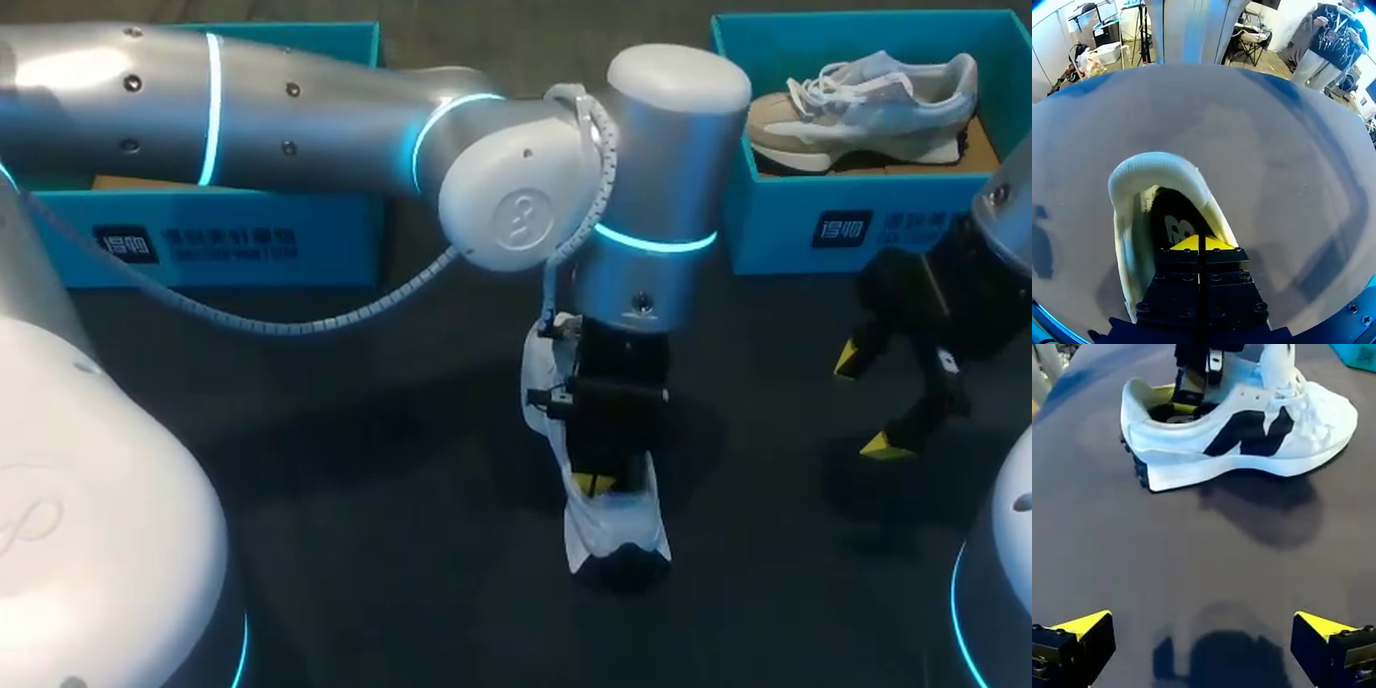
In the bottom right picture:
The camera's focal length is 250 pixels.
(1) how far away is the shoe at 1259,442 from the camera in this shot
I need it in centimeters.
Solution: 24.0 centimeters
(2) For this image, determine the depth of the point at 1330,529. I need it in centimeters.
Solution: 25.5 centimeters
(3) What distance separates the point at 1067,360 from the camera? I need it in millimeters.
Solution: 1738 millimeters
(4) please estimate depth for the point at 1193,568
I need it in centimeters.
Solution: 25.3 centimeters
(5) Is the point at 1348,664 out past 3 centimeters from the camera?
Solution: Yes
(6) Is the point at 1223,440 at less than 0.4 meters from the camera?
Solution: Yes
